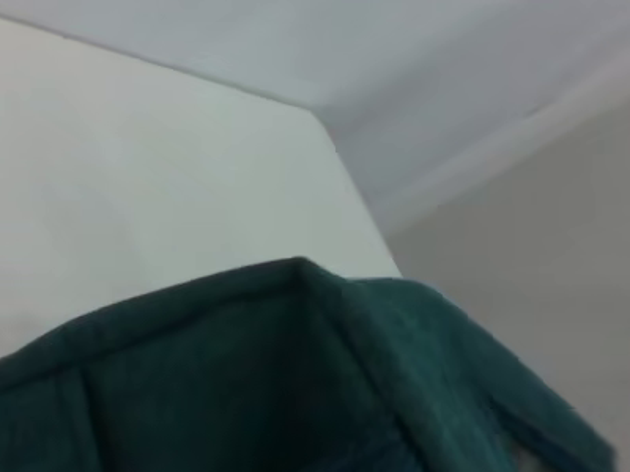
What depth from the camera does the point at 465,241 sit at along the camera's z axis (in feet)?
4.716

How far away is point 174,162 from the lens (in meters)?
0.570

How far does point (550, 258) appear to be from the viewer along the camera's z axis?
1.398 m

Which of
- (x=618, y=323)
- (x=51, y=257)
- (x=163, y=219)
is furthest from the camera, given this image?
(x=618, y=323)

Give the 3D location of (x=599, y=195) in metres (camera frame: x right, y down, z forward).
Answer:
(0.390, -0.054, 1.378)

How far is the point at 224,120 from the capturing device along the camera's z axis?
67.2cm

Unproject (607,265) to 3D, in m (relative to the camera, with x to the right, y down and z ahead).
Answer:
(0.401, 0.042, 1.374)

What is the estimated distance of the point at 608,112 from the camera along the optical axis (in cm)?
136.9

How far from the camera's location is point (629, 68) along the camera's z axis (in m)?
1.186

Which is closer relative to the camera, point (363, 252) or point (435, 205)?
point (363, 252)

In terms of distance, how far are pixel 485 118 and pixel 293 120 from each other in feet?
1.236

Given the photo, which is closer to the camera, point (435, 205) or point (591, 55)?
point (591, 55)

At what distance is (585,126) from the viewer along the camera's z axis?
1380mm

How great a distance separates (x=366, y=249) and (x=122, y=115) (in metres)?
0.313

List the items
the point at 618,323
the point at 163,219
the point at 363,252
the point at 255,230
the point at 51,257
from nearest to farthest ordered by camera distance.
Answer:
the point at 51,257
the point at 163,219
the point at 255,230
the point at 363,252
the point at 618,323

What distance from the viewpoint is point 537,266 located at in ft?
4.604

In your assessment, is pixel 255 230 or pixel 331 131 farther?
pixel 331 131

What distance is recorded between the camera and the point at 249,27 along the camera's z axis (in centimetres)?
62.2

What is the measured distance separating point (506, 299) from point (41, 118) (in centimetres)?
104.5

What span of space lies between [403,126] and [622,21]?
23.0 centimetres

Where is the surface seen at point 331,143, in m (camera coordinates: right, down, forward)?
(0.014, -0.081, 0.859)

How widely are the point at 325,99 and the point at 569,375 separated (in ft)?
2.412

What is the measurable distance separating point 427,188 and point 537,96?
0.228m
